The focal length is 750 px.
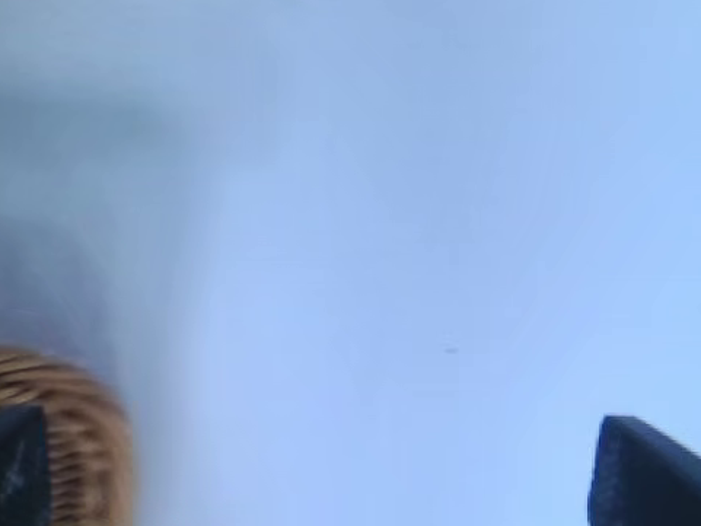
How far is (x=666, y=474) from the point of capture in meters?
0.101

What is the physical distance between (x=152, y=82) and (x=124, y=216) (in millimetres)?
55

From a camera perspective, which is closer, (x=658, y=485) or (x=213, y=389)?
(x=658, y=485)

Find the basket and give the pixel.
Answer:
[86,516]

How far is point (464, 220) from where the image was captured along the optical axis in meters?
0.308

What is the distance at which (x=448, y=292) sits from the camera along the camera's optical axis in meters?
0.312

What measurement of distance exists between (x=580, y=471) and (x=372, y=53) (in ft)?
0.628

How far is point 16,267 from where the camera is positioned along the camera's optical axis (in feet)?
0.992

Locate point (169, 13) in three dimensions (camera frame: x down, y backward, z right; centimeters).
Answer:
(-10.0, -29.9, -7.2)

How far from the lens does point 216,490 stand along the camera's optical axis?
1.009 feet

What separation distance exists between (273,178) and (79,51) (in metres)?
0.092

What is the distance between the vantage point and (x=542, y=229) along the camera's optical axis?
1.013ft

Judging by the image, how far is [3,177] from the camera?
0.985 feet

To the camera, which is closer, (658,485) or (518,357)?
(658,485)

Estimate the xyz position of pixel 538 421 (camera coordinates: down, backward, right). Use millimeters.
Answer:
(66, -312, 77)

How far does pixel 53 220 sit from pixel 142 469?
0.358 ft

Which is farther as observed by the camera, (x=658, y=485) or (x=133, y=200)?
(x=133, y=200)

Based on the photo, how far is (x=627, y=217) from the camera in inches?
12.21
